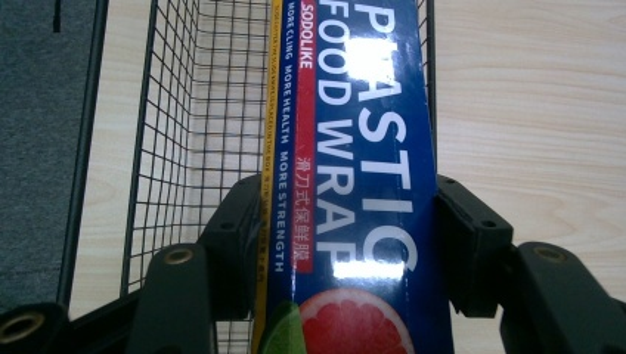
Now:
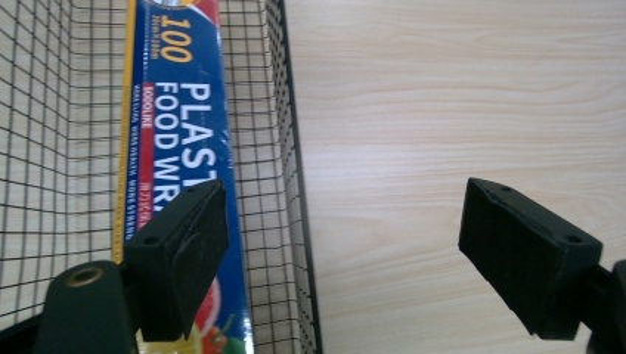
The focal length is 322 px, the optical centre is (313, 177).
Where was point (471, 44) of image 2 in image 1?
[606, 24]
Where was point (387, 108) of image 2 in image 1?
[499, 85]
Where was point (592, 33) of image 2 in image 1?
out of view
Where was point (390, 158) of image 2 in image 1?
[496, 138]
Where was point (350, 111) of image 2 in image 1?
[460, 84]
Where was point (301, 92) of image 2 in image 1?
hidden
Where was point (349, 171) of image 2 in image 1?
[451, 146]
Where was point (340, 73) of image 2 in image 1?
[455, 43]
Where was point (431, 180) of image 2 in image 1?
[537, 167]
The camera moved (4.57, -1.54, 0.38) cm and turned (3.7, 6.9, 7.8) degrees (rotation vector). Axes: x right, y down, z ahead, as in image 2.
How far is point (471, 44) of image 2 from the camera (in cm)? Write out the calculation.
Match in image 1: (606, 24)
Lens distortion: small
With the camera's turn undone = (606, 24) rotated by (-3.7, -6.9, -7.8) degrees = (516, 30)
Disparity in x = 516 - 471 = 45 px
Pixels from centre = 516 - 313 = 203 px
Depth = (focal length * move right - pixels from centre * move ahead) / disparity = (322 * 4.57 - 203 * 0.38) / 45 = (1471.54 - 77.14) / 45 = 1394.4 / 45 = 31.0 cm
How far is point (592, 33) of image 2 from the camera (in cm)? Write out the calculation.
Match in image 1: out of view, so can't triangulate
Depth by eye ≈ 34.3 cm
